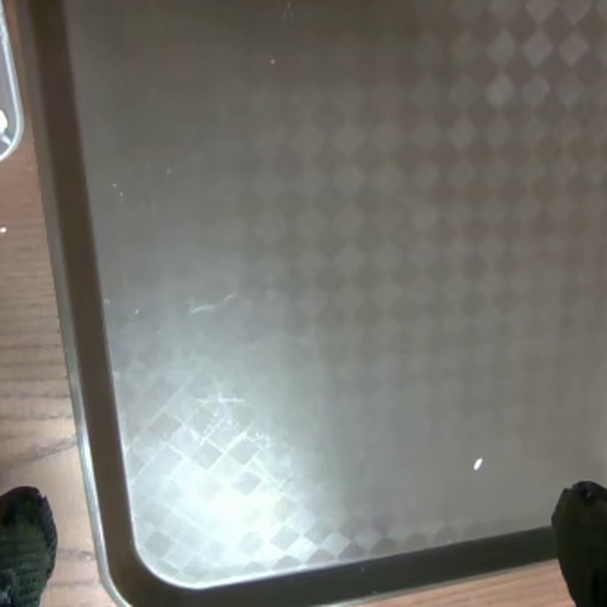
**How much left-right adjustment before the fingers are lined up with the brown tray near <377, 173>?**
0.034 m right

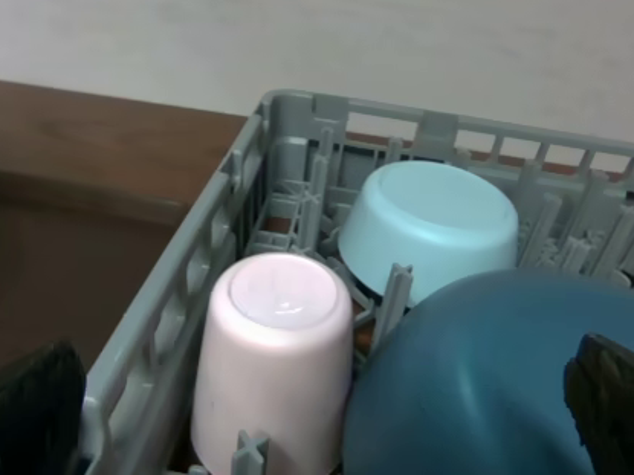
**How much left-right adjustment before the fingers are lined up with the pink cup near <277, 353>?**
0.015 m left

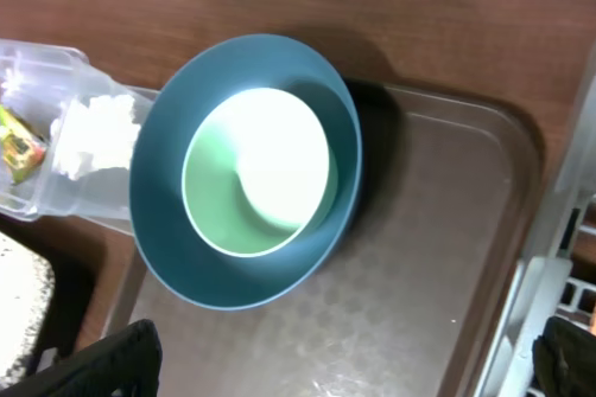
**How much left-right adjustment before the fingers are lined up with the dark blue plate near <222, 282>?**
0.092 m left

